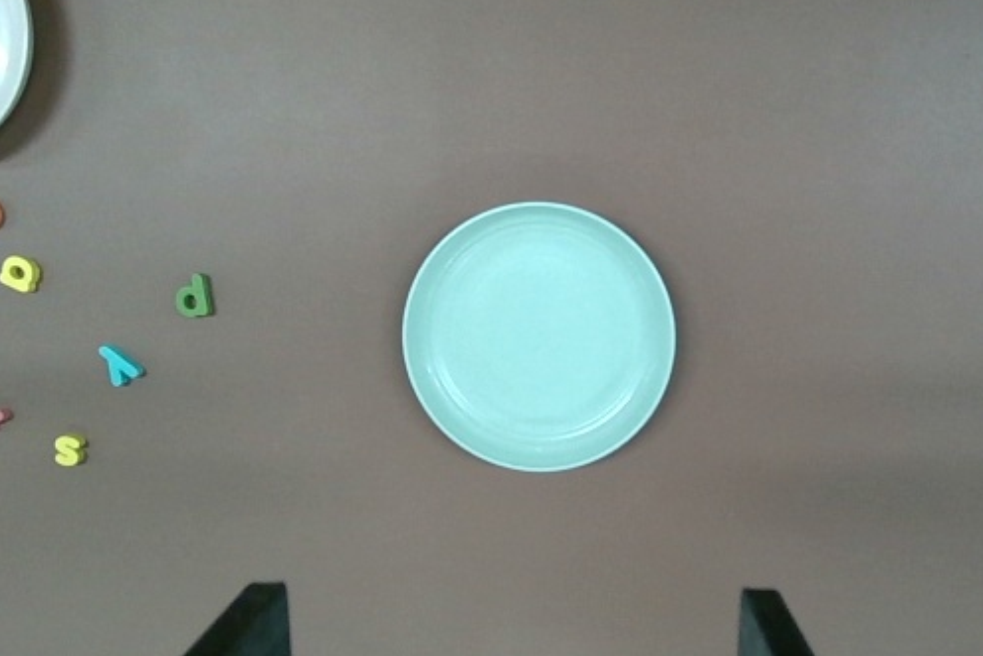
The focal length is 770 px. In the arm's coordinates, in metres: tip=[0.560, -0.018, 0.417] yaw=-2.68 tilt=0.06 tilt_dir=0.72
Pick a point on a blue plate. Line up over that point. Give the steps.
Blue plate: at (538, 314)
Going straight down, the gripper lands at: (581, 334)
Error right in the image ~ -0.033 m
Error up in the image ~ 0.015 m
Image right, in the arm's axes = (cos(yaw), sin(yaw)) = (cos(-2.68), sin(-2.68)) = (-0.895, -0.445)
Image up, in the arm's axes = (-sin(yaw), cos(yaw)) = (0.445, -0.895)
Move = error right * image right + error up * image up = -0.033 * (-0.895, -0.445) + 0.015 * (0.445, -0.895) = (0.036, 0.001) m
Goal = tip + move = (0.560, -0.018) + (0.036, 0.001) = (0.596, -0.017) m
Distance to move = sqrt(0.036**2 + 0.001**2) = 0.036 m
Lined up to begin with (within 0.02 m)? 0.036 >= 0.02, so no
